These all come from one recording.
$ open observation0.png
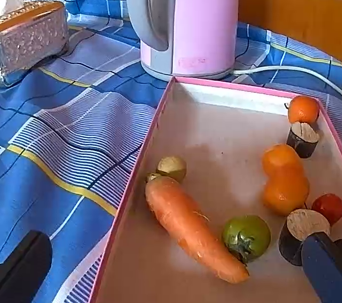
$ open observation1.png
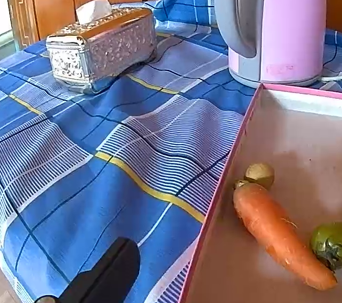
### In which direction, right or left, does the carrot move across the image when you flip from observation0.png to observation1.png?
Right.

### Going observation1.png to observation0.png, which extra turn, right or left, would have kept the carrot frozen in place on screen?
Left.

